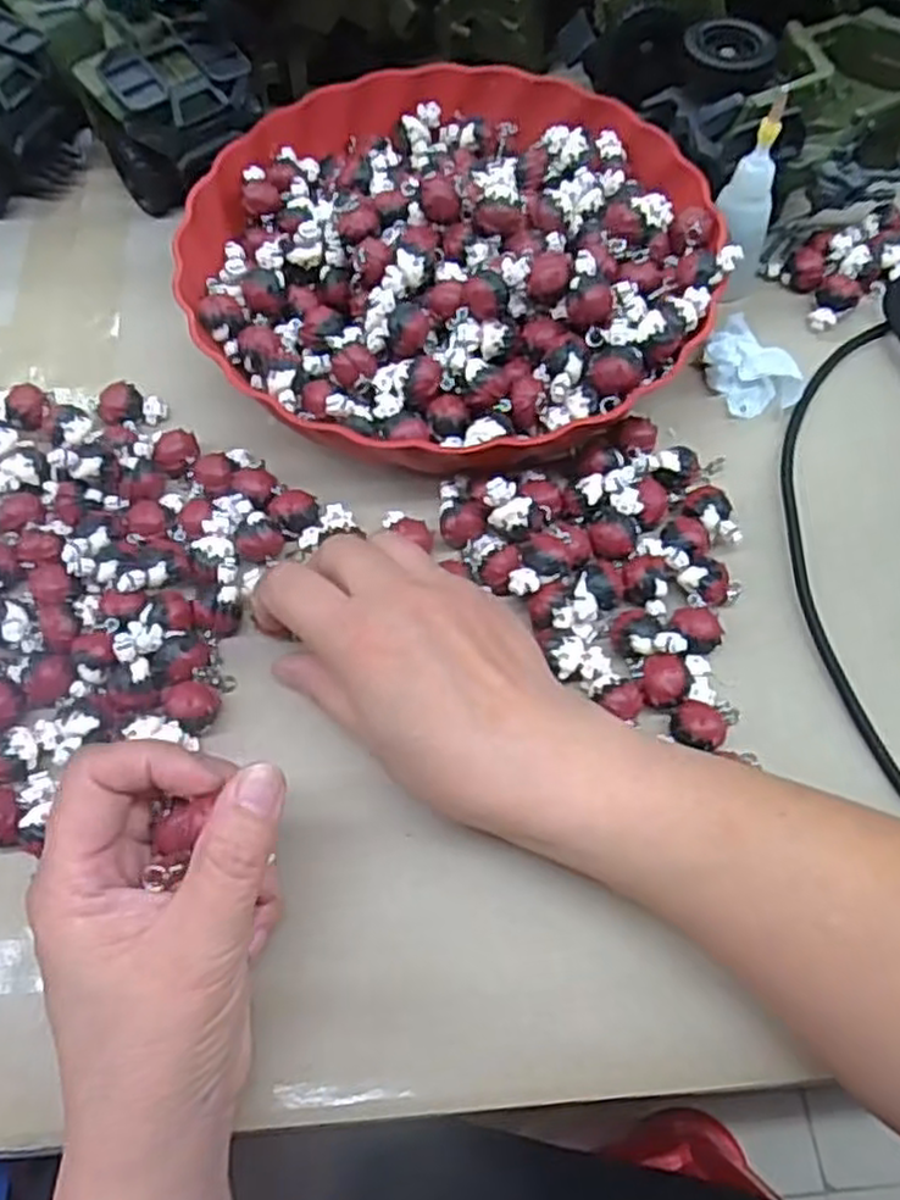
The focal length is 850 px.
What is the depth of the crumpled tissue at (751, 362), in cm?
39.6
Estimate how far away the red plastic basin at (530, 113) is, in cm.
40.1
